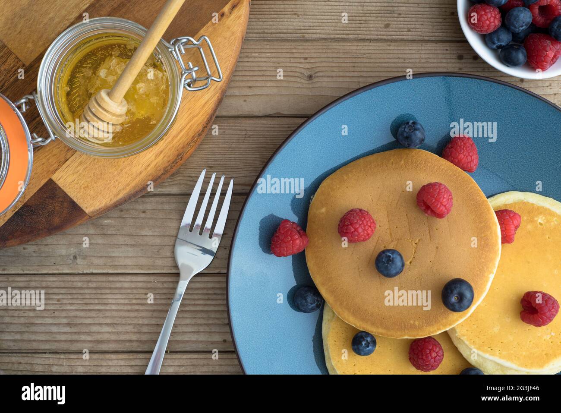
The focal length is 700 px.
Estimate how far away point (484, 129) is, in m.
0.432
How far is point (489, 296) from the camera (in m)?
0.429
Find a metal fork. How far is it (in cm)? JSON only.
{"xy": [192, 253], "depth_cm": 44.0}
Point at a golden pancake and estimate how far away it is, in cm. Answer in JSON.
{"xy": [405, 235], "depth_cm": 41.7}
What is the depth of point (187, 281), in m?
0.438
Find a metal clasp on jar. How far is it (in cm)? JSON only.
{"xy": [190, 67], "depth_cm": 39.7}
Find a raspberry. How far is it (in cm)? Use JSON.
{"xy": [357, 225], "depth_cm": 40.4}
